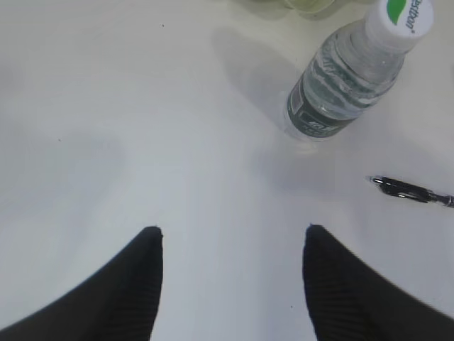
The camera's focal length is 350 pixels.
- The bottle located at (x=355, y=67), left or right of the fingertips, and how much? Use cm.
- Right 7.8 cm
- Which way to the cap located at (x=398, y=24) from the tool tip, left or right?
- Right
- Tell me the sideways distance I'd have to cover to line up with the black pen located at (x=393, y=187). Use cm.
- Right 15.8 cm
- on the wrist cam picture how far up or down is the bottle located at (x=355, y=67) from where the fingers aim
Use cm.
- Up 4.8 cm
- Tell me the along-axis distance from the gripper's tips to the black pen located at (x=393, y=187). Use cm.
- 20.9 cm
- Tell me whether the jaws would still fall short of the bottle located at (x=355, y=67) once pushed 8 cm along their axis. Return a boolean.
- True
